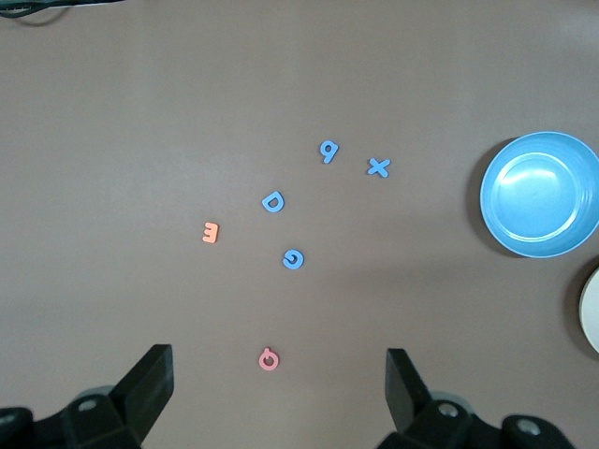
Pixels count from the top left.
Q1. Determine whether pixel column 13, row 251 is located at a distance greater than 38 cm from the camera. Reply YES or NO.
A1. YES.

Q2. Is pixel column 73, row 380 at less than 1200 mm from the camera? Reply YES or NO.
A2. YES.

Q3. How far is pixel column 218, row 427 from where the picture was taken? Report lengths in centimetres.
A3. 63.3 cm.

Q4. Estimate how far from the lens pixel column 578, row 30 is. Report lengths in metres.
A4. 0.567 m.

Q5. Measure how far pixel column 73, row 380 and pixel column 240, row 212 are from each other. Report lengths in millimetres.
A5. 419 mm.

